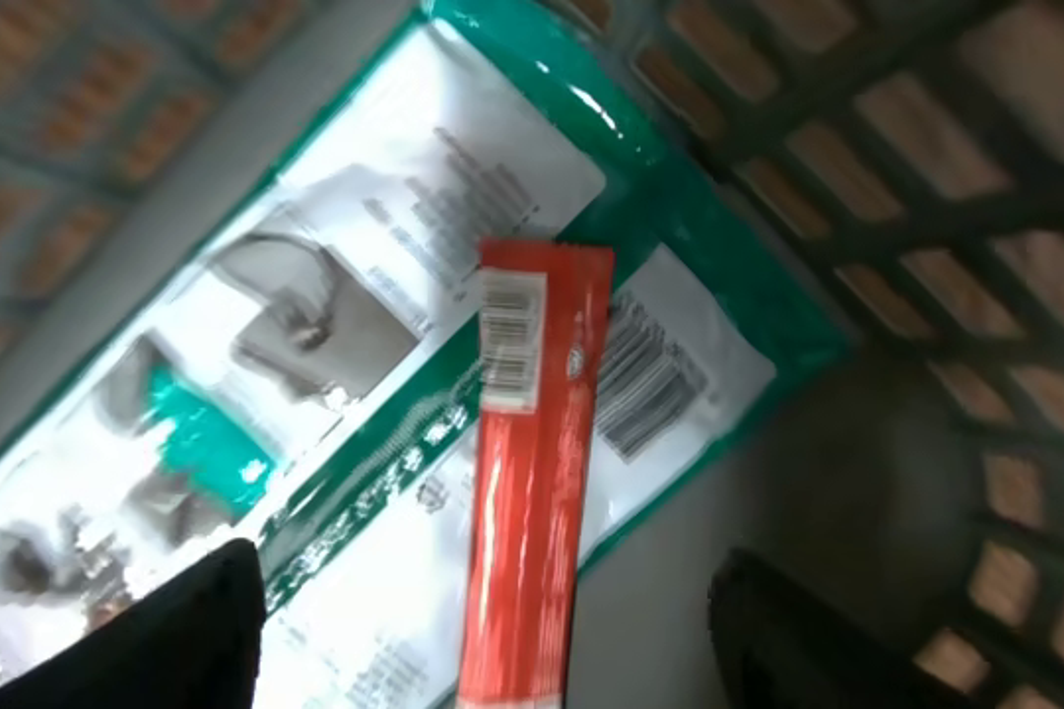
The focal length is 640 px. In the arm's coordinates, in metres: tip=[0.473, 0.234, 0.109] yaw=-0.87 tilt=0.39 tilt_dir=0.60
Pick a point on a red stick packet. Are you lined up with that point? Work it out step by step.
Red stick packet: pixel (531, 473)
Spot straight below the gripper: (480, 473)
Offset right in the picture ≈ 0.013 m
Offset up in the picture ≈ 0.000 m
Picture right, in the arm's axes = (cos(yaw), sin(yaw)) = (cos(-0.87), sin(-0.87)) = (0.645, -0.764)
Picture up, in the arm's axes = (-sin(yaw), cos(yaw)) = (0.764, 0.645)
Move = offset right * picture right + offset up * picture up = 0.013 * (0.645, -0.764) + 0.000 * (0.764, 0.645) = (0.008, -0.010) m
Goal = tip + move = (0.473, 0.234) + (0.008, -0.010) = (0.481, 0.224) m
Distance to move = sqrt(0.008^2 + (-0.010)^2) = 0.013 m
Lined up (within 0.02 m)? 0.013 < 0.02, so yes
